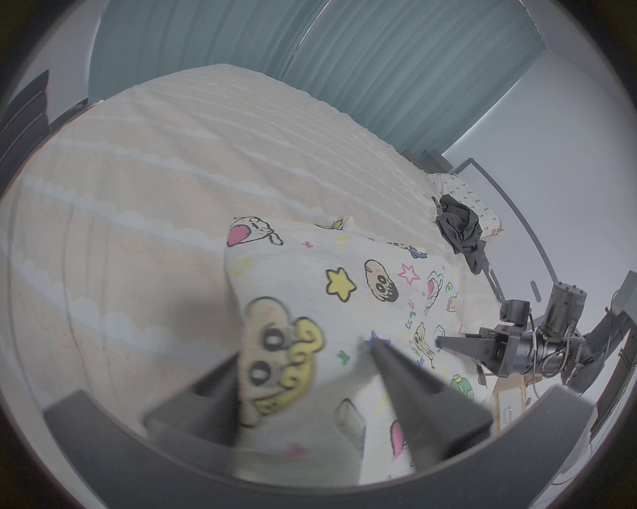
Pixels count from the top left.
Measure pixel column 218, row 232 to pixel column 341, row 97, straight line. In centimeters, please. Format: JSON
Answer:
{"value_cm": 144.4}
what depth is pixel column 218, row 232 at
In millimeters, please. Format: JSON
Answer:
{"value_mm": 128}
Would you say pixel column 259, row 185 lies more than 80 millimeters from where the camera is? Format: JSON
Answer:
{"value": true}
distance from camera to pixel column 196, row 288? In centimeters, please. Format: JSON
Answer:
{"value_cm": 9.9}
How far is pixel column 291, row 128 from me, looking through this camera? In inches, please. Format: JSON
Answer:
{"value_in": 12.5}
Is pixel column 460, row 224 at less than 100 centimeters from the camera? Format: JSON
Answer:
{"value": true}
